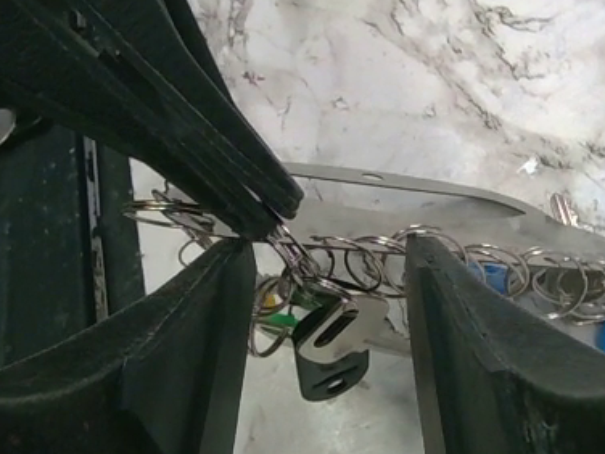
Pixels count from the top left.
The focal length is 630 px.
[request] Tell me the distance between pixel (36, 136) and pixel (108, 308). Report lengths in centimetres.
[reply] 13.1 centimetres
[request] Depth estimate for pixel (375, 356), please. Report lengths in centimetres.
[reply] 23.8 centimetres
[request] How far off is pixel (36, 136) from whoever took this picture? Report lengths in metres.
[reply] 0.375 metres
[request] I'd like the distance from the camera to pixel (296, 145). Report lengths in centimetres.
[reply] 29.7 centimetres
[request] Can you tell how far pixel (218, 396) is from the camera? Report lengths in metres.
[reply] 0.116 metres
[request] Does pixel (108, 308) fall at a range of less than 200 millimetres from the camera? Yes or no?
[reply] no
